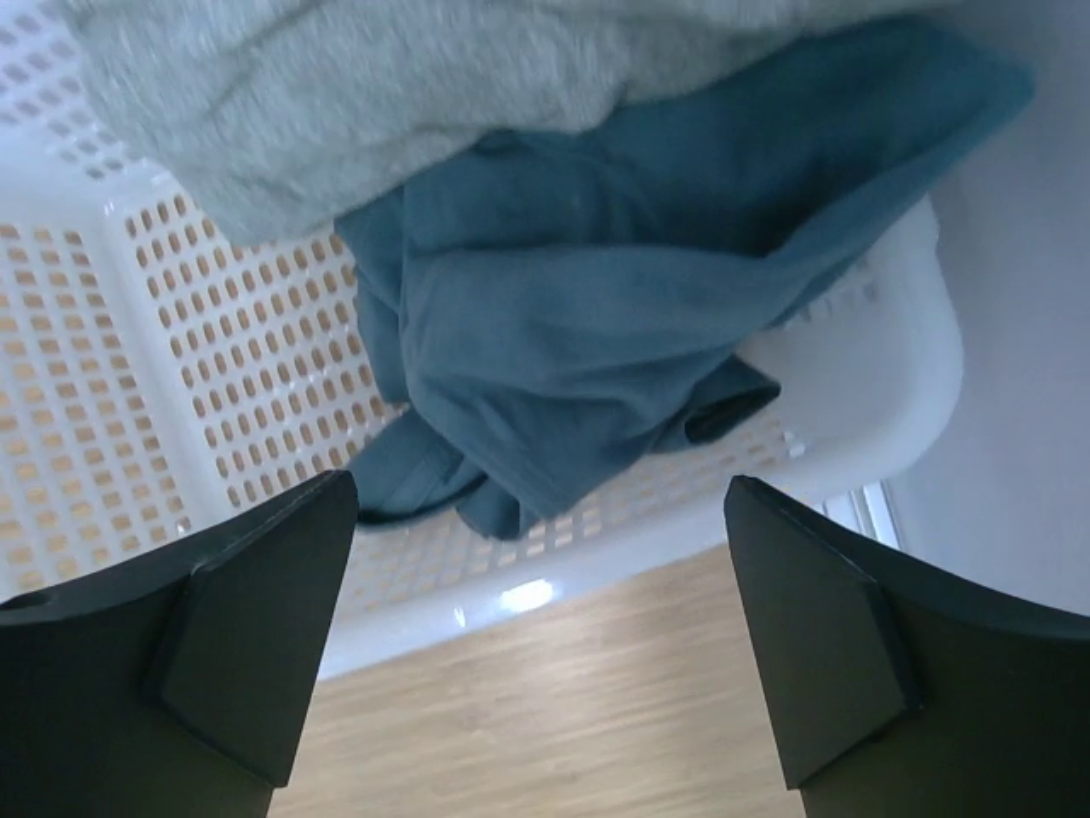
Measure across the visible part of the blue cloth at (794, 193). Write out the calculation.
Physical span ≈ 24.7 cm
Edge pixels: (384, 395), (1027, 79)
Span in pixels = √((1027 - 384)² + (395 - 79)²) = 716 px
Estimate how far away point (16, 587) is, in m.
0.242
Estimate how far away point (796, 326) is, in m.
0.260
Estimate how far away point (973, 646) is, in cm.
6.3
